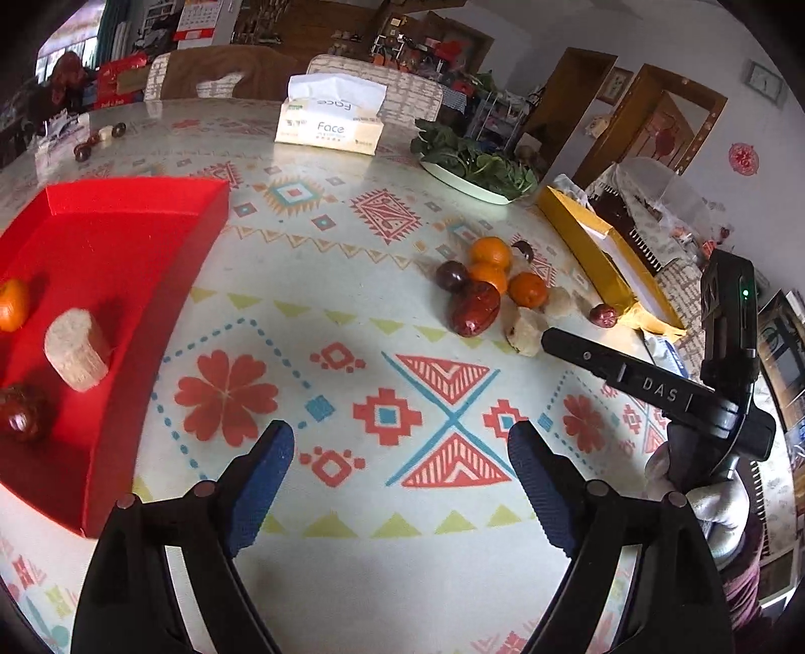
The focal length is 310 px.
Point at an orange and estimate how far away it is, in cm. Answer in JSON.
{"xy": [482, 271], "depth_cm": 23.2}
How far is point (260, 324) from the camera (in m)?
0.165
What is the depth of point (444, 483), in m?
0.146
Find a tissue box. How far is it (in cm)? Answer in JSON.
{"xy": [308, 121], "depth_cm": 30.5}
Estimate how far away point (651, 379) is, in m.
0.117
